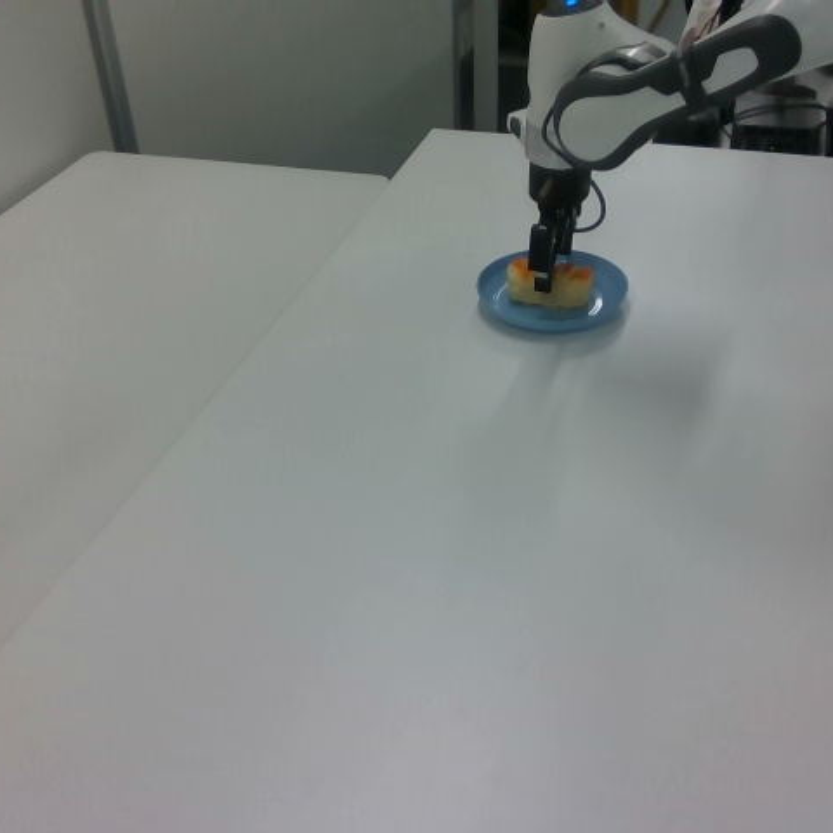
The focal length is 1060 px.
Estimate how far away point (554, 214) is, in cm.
128.9
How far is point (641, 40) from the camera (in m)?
1.136
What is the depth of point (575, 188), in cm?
126.7
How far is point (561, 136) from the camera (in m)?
1.113
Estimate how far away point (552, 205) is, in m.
1.282
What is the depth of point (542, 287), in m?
1.341
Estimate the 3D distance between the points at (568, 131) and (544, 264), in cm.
23.0
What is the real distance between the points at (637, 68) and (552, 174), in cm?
19.5
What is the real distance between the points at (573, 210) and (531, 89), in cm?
18.1
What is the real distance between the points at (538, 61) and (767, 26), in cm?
27.6
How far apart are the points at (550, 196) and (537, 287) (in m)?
0.122
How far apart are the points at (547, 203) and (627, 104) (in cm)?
23.6
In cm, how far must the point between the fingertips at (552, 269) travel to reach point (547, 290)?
5.0
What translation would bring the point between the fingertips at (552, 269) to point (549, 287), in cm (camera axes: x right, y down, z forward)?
-1.2, 2.8, -4.1
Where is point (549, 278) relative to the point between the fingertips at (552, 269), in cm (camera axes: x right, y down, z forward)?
-1.3, 1.8, -4.9
